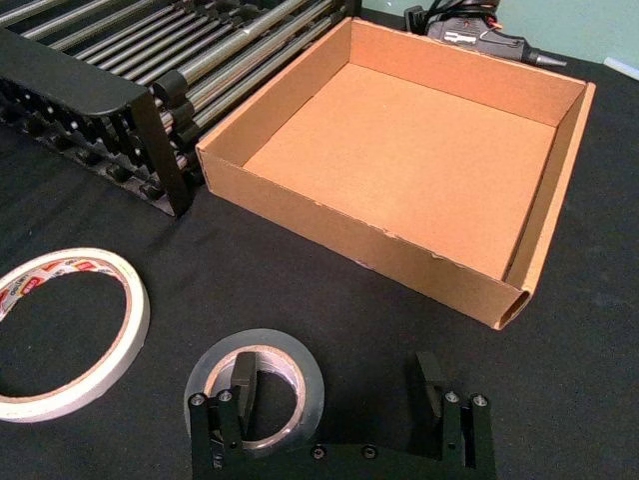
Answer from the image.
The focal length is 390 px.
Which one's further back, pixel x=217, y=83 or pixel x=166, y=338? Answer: pixel x=217, y=83
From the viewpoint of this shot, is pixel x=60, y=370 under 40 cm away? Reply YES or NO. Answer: YES
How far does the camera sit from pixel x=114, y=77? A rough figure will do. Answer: 19 cm
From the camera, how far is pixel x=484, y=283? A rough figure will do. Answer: 19 cm
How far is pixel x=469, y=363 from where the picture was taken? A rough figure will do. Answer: 20 cm
